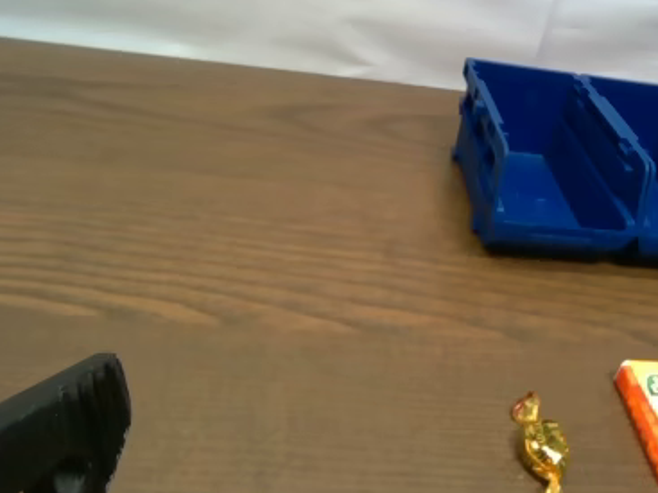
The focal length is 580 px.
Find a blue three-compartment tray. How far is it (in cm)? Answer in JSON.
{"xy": [617, 167], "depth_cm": 40.1}
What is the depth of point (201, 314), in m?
0.314
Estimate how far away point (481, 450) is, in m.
0.272
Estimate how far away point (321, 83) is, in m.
0.581
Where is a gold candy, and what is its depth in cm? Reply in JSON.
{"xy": [542, 436], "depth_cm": 27.4}
